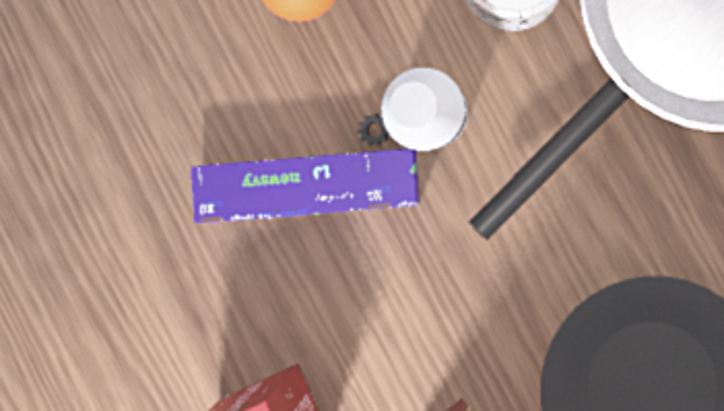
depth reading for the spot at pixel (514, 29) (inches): 34.1
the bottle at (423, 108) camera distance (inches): 26.1
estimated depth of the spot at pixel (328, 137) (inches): 35.7
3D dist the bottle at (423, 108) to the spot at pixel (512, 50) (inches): 9.7
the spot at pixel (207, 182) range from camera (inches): 34.7
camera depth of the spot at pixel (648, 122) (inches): 34.3
